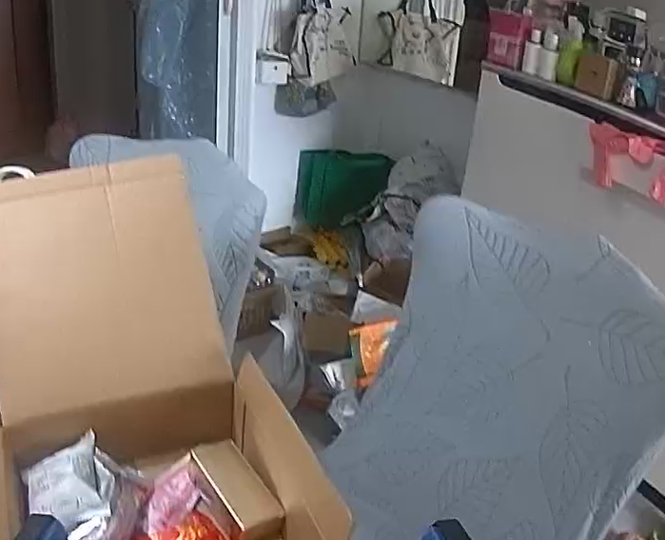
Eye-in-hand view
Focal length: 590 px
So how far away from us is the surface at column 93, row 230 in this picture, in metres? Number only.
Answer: 0.549
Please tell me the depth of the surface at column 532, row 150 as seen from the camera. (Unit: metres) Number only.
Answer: 1.607
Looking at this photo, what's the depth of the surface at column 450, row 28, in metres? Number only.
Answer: 2.422
